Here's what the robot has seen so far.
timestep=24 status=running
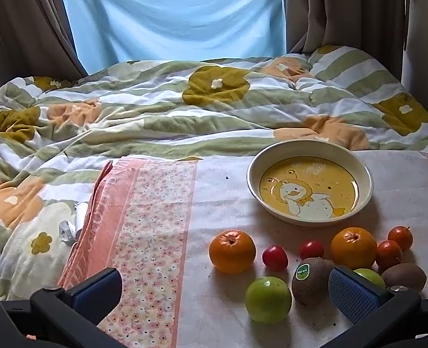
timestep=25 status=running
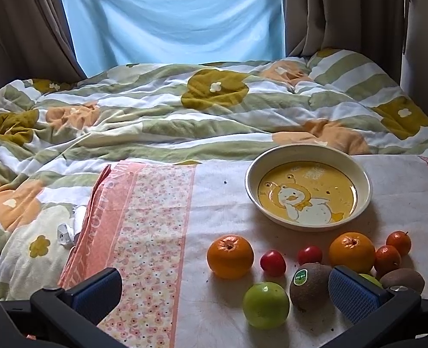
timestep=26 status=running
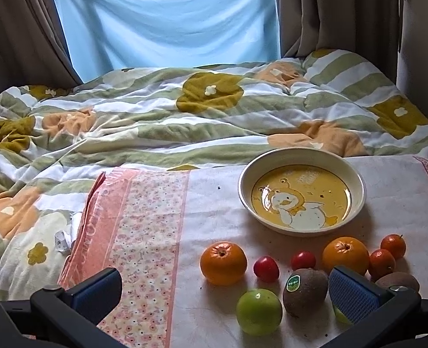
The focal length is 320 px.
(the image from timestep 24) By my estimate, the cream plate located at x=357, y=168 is 502 mm from the camera.
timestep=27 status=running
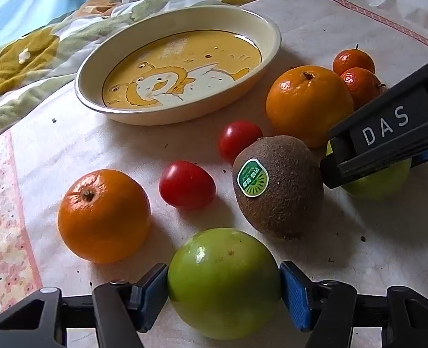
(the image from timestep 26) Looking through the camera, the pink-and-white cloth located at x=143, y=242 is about 478 mm away.
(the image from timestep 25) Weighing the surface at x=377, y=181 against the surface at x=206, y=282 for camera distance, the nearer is the surface at x=206, y=282.
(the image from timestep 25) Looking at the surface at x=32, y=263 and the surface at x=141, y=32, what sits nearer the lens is the surface at x=32, y=263.
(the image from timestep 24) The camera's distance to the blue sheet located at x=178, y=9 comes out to 1540 mm.
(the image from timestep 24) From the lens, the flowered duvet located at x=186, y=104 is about 1165 mm away.
